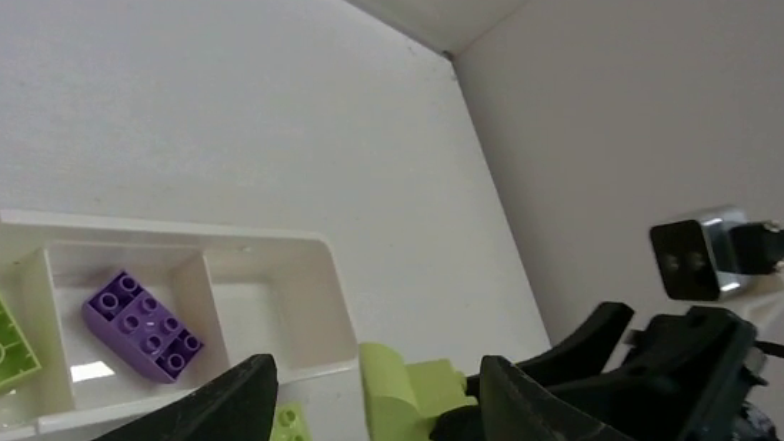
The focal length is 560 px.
Question: Which side of the yellow-green lego at <406, 397> needs a block so the purple lego at <123, 316> can't slide sideways into it, right or left, from the camera's view?
Answer: Left.

Question: With scissors working down from the picture's top, which of the yellow-green lego at <406, 397> or the purple lego at <123, 316> do they reach first?
Answer: The purple lego.

Question: Is pulling the purple lego at <123, 316> to the left in the photo a way to move it away from the yellow-green lego at <406, 397>?
Answer: Yes.

